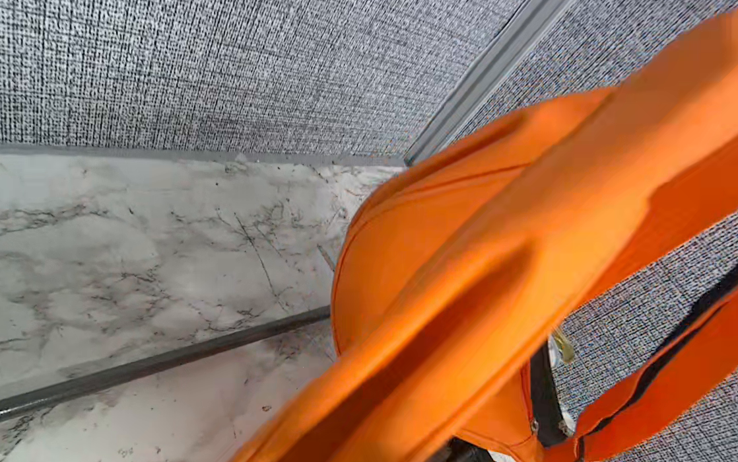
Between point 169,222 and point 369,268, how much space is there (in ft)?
0.845

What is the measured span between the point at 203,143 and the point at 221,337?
0.250 meters

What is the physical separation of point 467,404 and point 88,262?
35.3cm

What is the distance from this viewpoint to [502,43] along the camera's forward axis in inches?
28.62

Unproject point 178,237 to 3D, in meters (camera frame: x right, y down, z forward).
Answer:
(-0.186, 0.006, 0.409)

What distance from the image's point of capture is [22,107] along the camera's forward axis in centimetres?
36.7

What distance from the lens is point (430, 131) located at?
0.811 metres

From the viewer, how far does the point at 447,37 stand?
2.152 feet

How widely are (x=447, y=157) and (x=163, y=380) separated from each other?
0.850 ft

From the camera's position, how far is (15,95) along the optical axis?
1.174 ft

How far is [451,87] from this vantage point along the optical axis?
2.478ft

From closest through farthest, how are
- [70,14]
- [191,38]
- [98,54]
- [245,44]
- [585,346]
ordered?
[70,14] < [98,54] < [191,38] < [245,44] < [585,346]

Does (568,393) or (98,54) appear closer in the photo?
(98,54)

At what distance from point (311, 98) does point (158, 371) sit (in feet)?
1.250

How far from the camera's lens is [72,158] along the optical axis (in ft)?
1.262

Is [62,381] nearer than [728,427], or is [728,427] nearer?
[62,381]

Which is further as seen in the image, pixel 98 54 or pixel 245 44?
pixel 245 44

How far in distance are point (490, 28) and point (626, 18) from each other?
0.156m

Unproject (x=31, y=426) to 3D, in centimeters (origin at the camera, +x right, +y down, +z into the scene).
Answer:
(-22.3, 12.0, 24.5)

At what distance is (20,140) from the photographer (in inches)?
14.91

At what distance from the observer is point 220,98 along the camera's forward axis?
0.496 m

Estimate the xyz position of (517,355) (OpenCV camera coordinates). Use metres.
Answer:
(0.028, 0.023, 0.091)

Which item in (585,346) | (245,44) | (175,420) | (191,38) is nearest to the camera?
(175,420)
